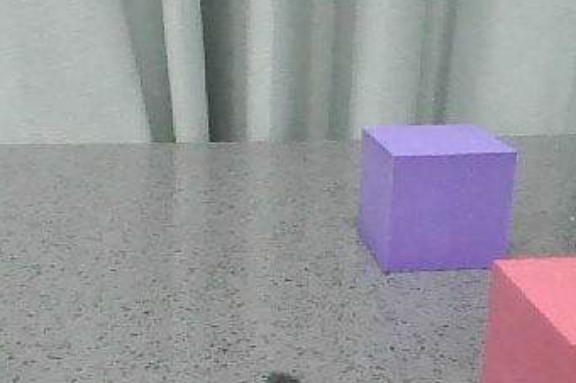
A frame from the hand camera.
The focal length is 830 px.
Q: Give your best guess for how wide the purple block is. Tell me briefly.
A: Close to 7.8 cm.
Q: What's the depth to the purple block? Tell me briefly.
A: I'd say 39.4 cm.
